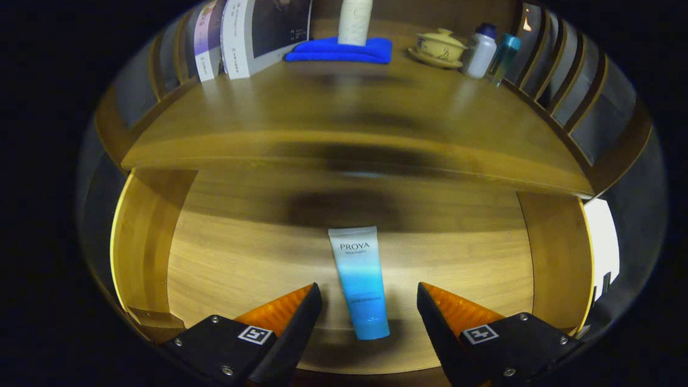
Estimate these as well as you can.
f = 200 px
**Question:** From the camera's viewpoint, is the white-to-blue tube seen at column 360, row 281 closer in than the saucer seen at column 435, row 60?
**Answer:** yes

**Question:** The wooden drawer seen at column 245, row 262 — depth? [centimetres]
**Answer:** 18.3 cm

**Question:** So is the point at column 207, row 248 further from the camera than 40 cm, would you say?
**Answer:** no

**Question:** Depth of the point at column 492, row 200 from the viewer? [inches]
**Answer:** 8.6 in

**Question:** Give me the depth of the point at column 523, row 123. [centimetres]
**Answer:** 14.5 cm

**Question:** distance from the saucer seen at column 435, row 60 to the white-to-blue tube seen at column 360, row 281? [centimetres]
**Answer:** 32.4 cm

